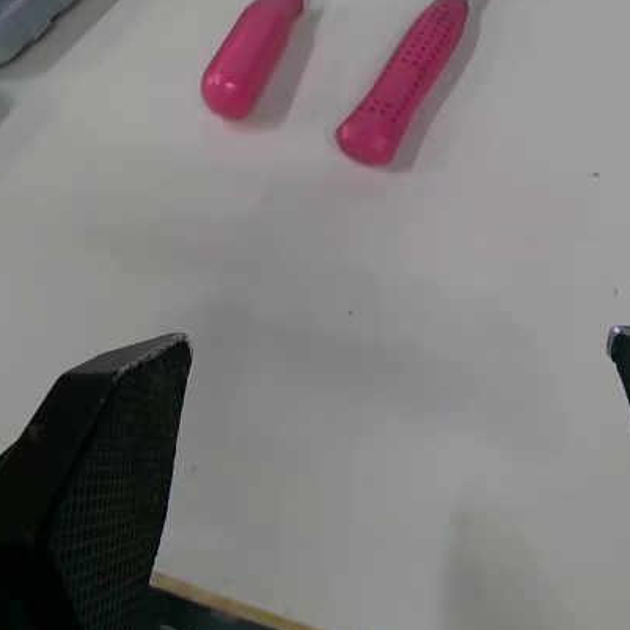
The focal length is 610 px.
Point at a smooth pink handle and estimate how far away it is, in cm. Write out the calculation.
Pixel: (234, 79)
Opposite edges: (230, 31), (279, 58)
Size in pixels = √((279 − 230)² + (58 − 31)²) = 56 px
Physical size ≈ 2.2 cm
Depth = focal length × physical size / size in pixels = 610 × 2.2 / 56 = 24.0 cm
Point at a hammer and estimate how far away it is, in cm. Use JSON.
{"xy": [371, 134], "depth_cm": 22.3}
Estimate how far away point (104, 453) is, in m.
0.07
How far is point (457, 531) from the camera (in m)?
0.16
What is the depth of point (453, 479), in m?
0.17
